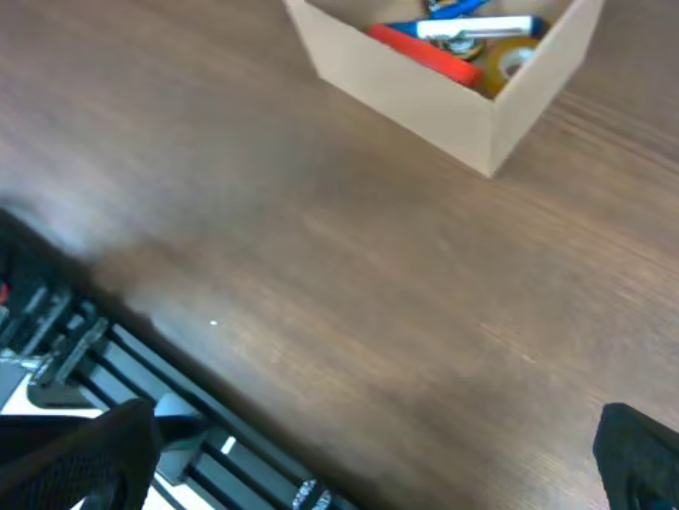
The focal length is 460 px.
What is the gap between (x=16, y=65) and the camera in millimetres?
560

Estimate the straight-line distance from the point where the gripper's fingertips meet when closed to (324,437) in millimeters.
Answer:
266

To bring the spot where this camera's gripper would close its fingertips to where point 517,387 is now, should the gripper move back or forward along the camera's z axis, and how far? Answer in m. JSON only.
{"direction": "forward", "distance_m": 0.218}

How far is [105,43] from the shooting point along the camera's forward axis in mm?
531

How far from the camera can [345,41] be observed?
1.095 feet

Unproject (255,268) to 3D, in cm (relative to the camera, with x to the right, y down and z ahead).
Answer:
(-7.0, 1.1, 39.7)

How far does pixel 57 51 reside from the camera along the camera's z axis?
54.8cm

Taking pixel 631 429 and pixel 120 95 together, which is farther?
pixel 120 95

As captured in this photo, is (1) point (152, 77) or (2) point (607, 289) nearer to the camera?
(2) point (607, 289)

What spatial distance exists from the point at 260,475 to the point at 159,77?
1.314ft

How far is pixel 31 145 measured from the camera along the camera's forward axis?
513mm

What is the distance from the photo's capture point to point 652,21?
362 mm

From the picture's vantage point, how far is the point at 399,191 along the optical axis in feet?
1.249

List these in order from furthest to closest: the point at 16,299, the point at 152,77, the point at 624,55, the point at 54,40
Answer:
the point at 54,40
the point at 152,77
the point at 16,299
the point at 624,55

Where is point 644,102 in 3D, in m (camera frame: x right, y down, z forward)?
(0.244, -0.122, 0.345)

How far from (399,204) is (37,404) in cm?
33.5

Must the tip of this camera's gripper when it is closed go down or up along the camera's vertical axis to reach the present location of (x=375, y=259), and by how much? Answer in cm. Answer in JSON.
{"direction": "up", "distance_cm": 3.1}

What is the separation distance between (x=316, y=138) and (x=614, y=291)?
27.5 cm

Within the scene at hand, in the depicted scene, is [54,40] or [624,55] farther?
[54,40]

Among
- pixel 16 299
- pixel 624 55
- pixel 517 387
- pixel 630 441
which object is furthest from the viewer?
pixel 16 299

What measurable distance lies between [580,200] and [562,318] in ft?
0.305

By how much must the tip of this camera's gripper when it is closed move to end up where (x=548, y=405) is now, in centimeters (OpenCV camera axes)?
(13.5, 6.9, 20.9)

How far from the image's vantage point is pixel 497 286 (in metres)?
0.336

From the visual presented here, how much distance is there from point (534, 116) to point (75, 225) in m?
0.431

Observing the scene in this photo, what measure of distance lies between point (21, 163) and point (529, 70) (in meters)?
0.508

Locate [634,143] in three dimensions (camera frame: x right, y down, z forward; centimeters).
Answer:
(23.0, -8.7, 33.7)

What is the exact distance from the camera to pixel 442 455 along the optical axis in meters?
0.314
